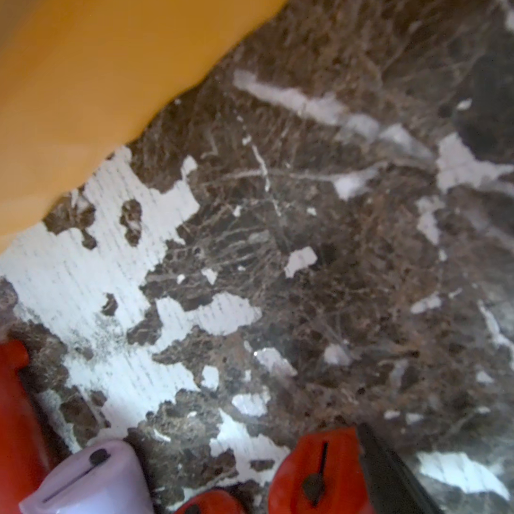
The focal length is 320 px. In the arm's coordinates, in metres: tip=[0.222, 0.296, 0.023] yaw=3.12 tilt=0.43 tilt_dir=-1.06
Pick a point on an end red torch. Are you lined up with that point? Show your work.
End red torch: at (316, 491)
Where the gripper would land: (279, 446)
Offset right in the image ≈ 0.012 m
Offset up in the image ≈ -0.003 m
Image right, in the arm's axes = (cos(yaw), sin(yaw)) = (cos(3.12), sin(3.12)) = (-1.000, 0.022)
Image up, in the arm's axes = (-sin(yaw), cos(yaw)) = (-0.022, -1.000)
Move = offset right × image right + offset up × image up = 0.012 × (-1.000, 0.022) + (-0.003) × (-0.022, -1.000) = (-0.012, 0.003) m
Goal = tip + move = (0.222, 0.296) + (-0.012, 0.003) = (0.210, 0.299) m
Distance to move = √((-0.012)² + 0.003²) = 0.012 m
Lined up (within 0.02 m)? 0.012 < 0.02, so yes
